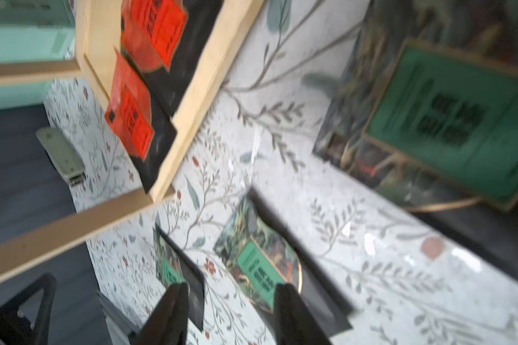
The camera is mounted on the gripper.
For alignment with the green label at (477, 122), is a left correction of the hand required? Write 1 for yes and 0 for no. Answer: 0
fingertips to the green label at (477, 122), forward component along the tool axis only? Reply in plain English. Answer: About 0.019 m along the axis.
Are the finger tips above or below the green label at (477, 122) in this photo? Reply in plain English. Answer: The finger tips appear below the green label at (477, 122) in the photo.
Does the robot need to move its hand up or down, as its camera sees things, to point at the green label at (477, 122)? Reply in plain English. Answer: The answer is up.
